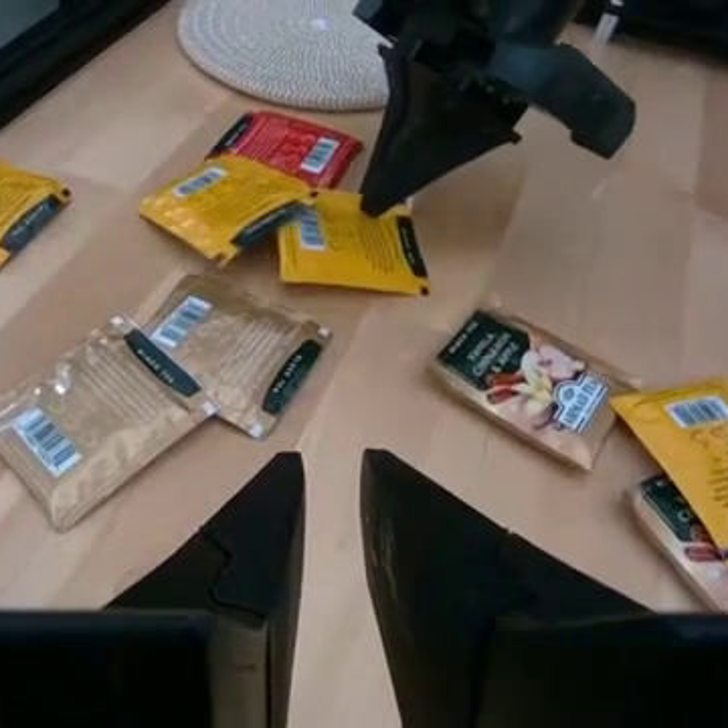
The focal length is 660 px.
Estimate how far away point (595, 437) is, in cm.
26.4
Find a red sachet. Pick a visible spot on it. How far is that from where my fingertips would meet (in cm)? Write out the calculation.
Where the fingertips would meet: pixel (335, 485), depth ~ 11.0 cm
Red sachet: pixel (306, 150), depth ~ 37.3 cm
Forward = object depth - fingertip depth = 37.3 - 11.0 = 26.3 cm
Right of the fingertips ~ 0.8 cm
Down from the fingertips ~ -14.5 cm
Distance = sqrt(forward**2 + right**2 + down**2) = sqrt(26.3**2 + 0.8**2 + (-14.5)**2) = 30.0 cm
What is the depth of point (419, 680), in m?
0.078
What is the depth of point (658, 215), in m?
0.363
